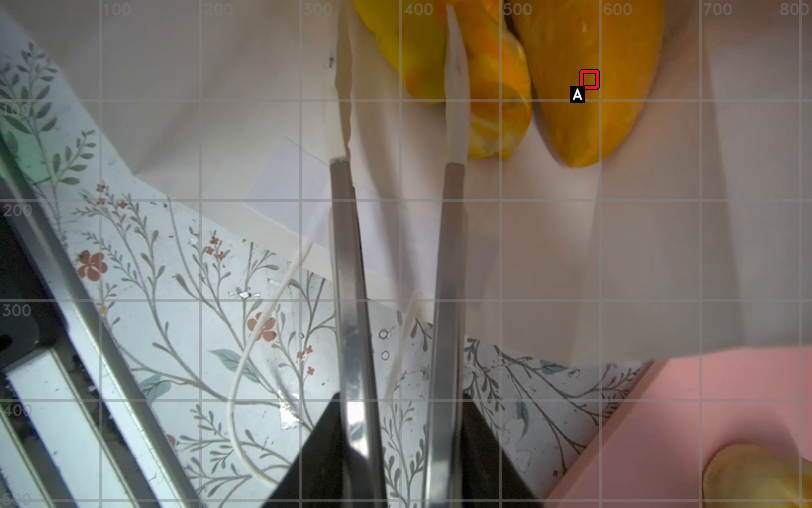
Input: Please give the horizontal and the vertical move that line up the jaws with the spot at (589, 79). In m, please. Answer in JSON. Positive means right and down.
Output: {"right_m": 0.096, "down_m": -0.094}
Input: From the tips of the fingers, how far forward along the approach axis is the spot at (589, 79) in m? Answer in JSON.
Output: {"answer_m": 0.101}
